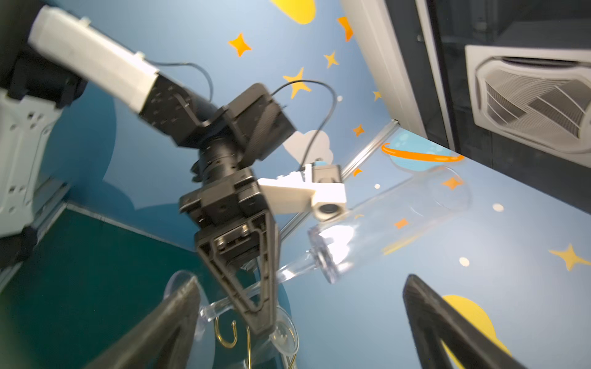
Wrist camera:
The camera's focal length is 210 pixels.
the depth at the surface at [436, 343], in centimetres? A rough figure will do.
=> About 8 cm
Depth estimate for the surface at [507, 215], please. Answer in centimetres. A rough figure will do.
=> About 57 cm
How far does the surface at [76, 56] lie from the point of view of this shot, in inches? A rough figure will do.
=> About 11 in
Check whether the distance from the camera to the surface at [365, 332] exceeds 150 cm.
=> No
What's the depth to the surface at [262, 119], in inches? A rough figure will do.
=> About 9 in
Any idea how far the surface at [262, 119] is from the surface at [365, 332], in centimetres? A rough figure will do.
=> About 69 cm
